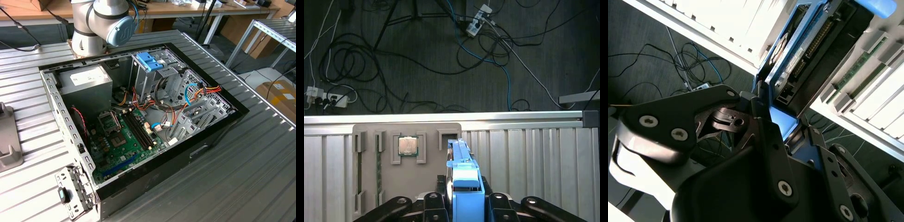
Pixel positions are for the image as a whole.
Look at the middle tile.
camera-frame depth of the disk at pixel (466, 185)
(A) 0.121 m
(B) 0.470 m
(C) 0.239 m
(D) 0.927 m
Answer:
(A) 0.121 m
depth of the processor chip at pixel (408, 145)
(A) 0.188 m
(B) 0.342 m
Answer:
(B) 0.342 m
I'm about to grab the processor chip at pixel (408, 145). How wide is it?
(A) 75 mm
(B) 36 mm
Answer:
(B) 36 mm
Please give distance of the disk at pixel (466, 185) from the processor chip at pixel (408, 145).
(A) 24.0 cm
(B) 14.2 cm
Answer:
(A) 24.0 cm
